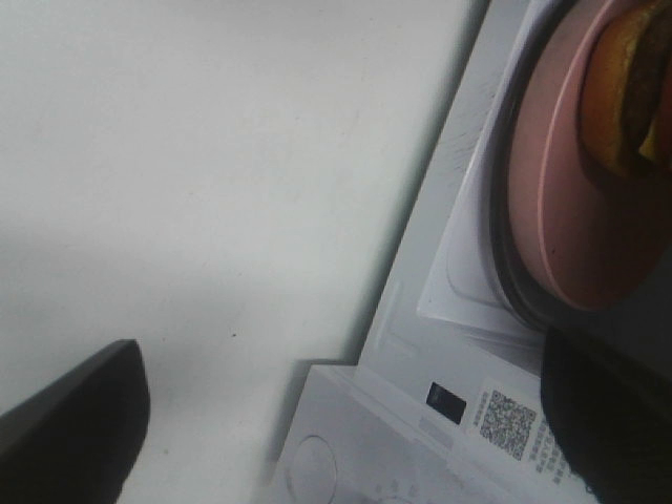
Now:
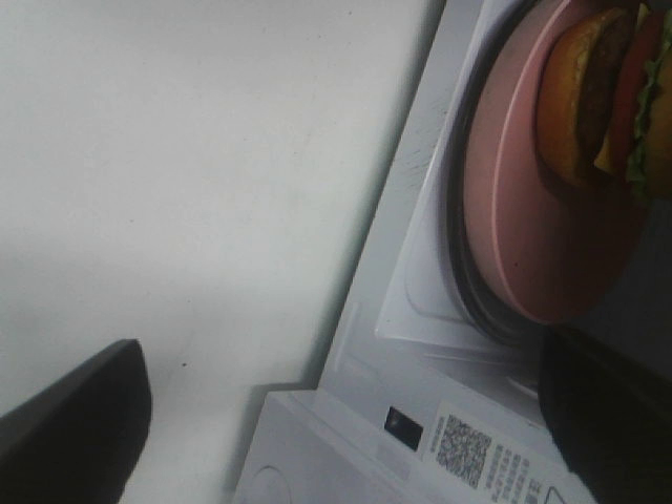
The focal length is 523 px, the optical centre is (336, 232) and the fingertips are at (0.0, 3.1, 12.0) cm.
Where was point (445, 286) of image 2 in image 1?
[484, 270]
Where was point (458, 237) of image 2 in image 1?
[500, 221]
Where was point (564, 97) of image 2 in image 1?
[611, 84]
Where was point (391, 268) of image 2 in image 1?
[434, 249]
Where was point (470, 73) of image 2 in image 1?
[518, 58]
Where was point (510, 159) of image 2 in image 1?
[558, 143]
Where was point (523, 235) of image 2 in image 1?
[562, 223]
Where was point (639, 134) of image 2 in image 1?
out of view
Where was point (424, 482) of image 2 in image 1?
[468, 453]
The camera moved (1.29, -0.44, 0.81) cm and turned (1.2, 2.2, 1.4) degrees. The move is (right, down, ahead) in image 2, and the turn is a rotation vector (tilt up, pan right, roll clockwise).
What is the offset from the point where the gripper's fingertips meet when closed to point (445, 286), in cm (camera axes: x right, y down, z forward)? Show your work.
In image 1: (484, 270)
Lens distortion: small
With the camera's turn undone = (484, 270) rotated by (-1.2, -2.2, -1.4) degrees = (464, 277)
Disparity in x = 464 - 445 = 19 px
Pixels from centre = 464 - 336 = 128 px
Depth = (focal length * move right - pixels from centre * move ahead) / disparity = (523 * 1.29 - 128 * 0.81) / 19 = (674.67 - 103.68) / 19 = 570.99 / 19 = 30.1 cm
Right of the camera = (x - centre x) * depth / focal length = (445 - 336) * 30.1 / 523 = 6.3 cm
Down from the camera = (y - centre y) * depth / focal length = (286 - 232) * 30.1 / 523 = 3.1 cm
Offset = (right, down, depth) - fingertips = (6.3, 3.1, 30.1) - (0.0, 3.1, 12.0) = (6.3, 0.0, 18.1) cm
Is that point where the fingertips would close? no
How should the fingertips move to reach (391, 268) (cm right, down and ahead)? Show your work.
In image 1: (434, 249)
Lens distortion: small
With the camera's turn undone = (434, 249) rotated by (-1.2, -2.2, -1.4) degrees = (414, 258)
Disparity in x = 414 - 391 = 23 px
Pixels from centre = 414 - 336 = 78 px
Depth = (focal length * move right - pixels from centre * move ahead) / disparity = (523 * 1.29 - 78 * 0.81) / 23 = (674.67 - 63.18) / 23 = 611.49 / 23 = 26.6 cm
Right of the camera = (x - centre x) * depth / focal length = (391 - 336) * 26.6 / 523 = 2.8 cm
Down from the camera = (y - centre y) * depth / focal length = (268 - 232) * 26.6 / 523 = 1.8 cm
Offset = (right, down, depth) - fingertips = (2.8, 1.8, 26.6) - (0.0, 3.1, 12.0) = (2.8, -1.3, 14.6) cm
Is that point where the fingertips would close? no
